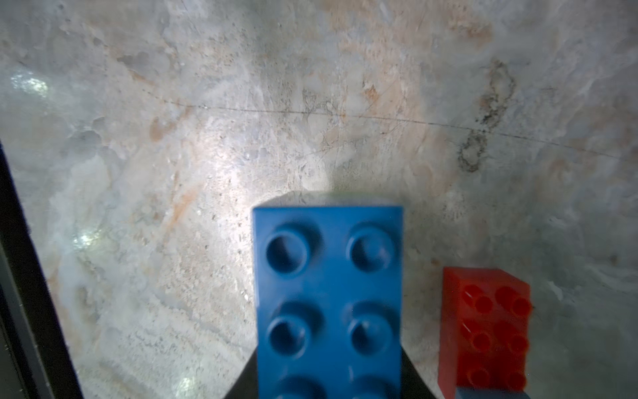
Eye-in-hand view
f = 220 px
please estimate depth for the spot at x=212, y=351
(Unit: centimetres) roughly 13.0 centimetres
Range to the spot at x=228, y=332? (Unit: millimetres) roughly 129 millimetres
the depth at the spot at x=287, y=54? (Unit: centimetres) roughly 11.7 centimetres
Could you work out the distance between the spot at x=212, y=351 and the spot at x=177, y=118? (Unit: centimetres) roughly 12.5 centimetres
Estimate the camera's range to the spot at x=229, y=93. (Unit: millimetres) roughly 120 millimetres
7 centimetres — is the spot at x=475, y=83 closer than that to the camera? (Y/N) N
